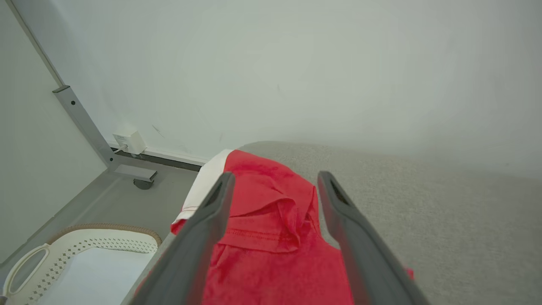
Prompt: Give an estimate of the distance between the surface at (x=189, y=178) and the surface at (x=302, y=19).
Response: 67.9 cm.

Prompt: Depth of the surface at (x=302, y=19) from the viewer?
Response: 41.6 cm.

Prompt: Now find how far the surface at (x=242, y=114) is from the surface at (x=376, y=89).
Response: 35.4 cm.

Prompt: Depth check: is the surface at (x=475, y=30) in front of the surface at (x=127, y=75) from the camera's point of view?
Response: Yes.

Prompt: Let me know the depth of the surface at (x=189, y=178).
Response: 83.8 cm.

